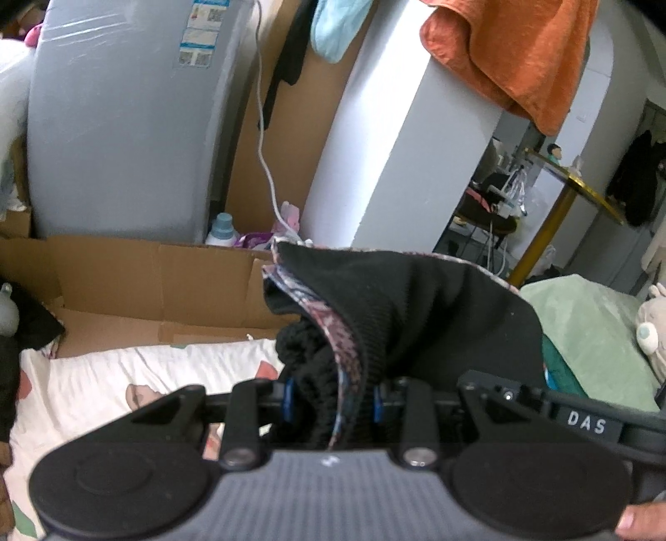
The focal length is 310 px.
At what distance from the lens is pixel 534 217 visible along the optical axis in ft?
5.88

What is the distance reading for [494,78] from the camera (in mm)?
402

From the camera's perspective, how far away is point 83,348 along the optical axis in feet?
1.79

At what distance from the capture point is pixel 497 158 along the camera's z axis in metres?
1.11

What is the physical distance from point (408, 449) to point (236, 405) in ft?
0.18

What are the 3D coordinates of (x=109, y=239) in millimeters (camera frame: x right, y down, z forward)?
(-487, -115, 547)

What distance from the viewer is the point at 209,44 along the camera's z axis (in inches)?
15.85

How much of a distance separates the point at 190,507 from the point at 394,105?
651mm

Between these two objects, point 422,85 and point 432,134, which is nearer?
point 422,85

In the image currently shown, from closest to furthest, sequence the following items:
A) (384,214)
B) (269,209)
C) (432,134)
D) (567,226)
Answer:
1. (432,134)
2. (384,214)
3. (269,209)
4. (567,226)

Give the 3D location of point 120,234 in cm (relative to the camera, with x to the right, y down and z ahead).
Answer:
(-47.7, -13.1, 57.8)

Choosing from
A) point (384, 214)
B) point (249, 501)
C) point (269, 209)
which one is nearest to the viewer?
point (249, 501)

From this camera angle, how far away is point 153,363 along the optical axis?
1.886 ft

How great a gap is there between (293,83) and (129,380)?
78.9cm

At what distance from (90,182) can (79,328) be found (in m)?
0.36

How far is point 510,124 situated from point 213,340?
4.04 m

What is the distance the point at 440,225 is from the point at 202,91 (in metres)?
0.62

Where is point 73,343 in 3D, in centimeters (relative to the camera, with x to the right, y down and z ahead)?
(-61.8, 12.4, 54.2)

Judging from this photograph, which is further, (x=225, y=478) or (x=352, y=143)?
(x=352, y=143)

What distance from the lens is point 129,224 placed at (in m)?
0.57

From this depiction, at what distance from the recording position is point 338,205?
73.7 centimetres

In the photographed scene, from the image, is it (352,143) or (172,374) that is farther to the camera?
(352,143)

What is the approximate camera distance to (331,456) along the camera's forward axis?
0.189 ft
